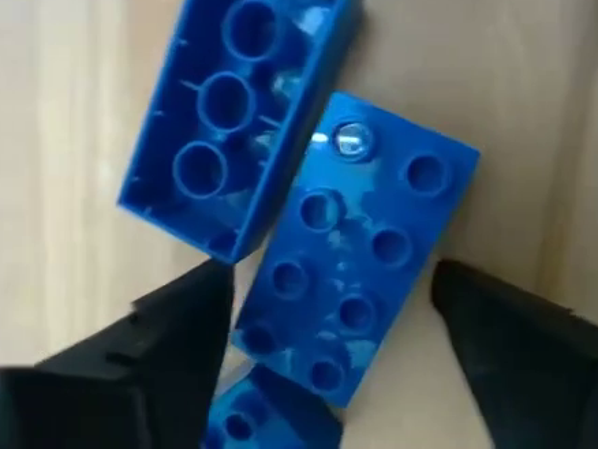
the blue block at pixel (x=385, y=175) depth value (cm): 8
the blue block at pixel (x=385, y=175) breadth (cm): 3
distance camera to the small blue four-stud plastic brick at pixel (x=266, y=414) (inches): 4
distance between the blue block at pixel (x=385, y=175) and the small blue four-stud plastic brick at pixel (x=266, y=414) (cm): 6
